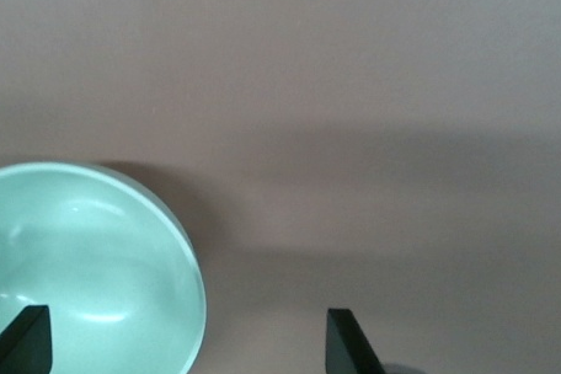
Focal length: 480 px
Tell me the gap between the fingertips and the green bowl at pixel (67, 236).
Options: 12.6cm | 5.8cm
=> 12.6cm
